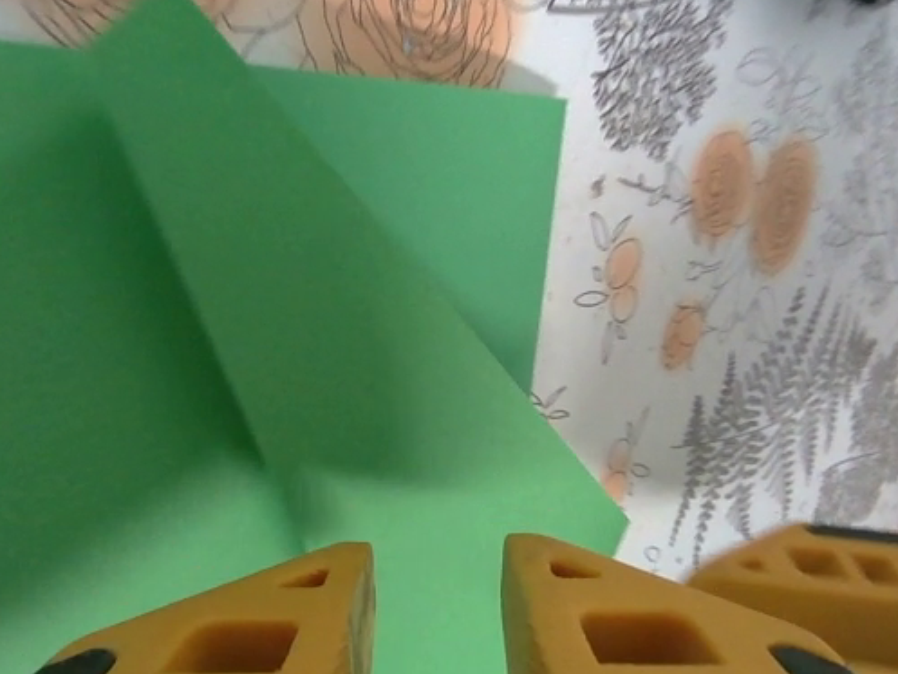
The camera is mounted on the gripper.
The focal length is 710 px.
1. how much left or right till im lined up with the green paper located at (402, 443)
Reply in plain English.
It's 0.006 meters left.
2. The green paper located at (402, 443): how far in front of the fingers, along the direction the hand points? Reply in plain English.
Roughly 0.021 meters ahead of the tips.
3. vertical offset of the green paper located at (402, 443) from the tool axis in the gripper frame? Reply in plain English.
That's 0.006 meters up, gripper frame.
